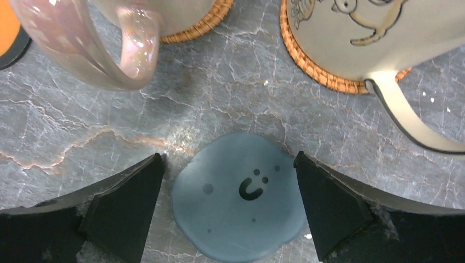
* **the orange coaster at (347,86) side relative to gripper (left/right):** right
* **side offset the blue-grey coaster at (239,212):** right by 7 mm
* **depth at the orange coaster at (347,86):** 160 mm
* **the blue-grey coaster at (239,212) distance to camera:** 154 mm
